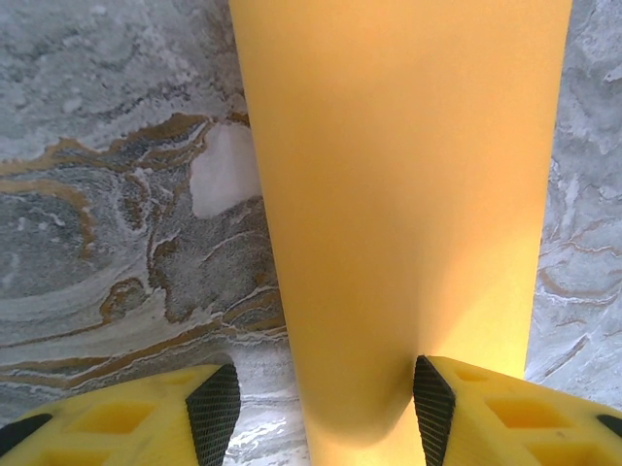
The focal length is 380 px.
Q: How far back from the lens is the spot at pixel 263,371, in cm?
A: 9.4 centimetres, roughly.
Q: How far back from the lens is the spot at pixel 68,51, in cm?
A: 6.0 centimetres, roughly.
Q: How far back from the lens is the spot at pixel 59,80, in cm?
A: 6.0 centimetres, roughly.
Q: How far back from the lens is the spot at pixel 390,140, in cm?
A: 7.9 centimetres, roughly.
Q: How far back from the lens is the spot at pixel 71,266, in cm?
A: 7.0 centimetres, roughly.
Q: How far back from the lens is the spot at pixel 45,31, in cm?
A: 5.8 centimetres, roughly.
